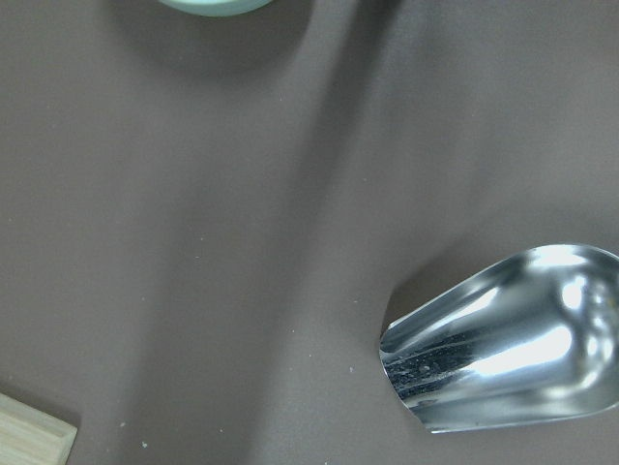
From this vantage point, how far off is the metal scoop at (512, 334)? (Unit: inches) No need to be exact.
10 in

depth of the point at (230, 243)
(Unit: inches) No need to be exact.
11 in

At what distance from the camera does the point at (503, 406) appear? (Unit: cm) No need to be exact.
26 cm

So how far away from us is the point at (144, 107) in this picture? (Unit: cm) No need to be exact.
28 cm

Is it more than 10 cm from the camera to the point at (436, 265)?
yes

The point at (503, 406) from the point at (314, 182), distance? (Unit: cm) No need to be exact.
17 cm

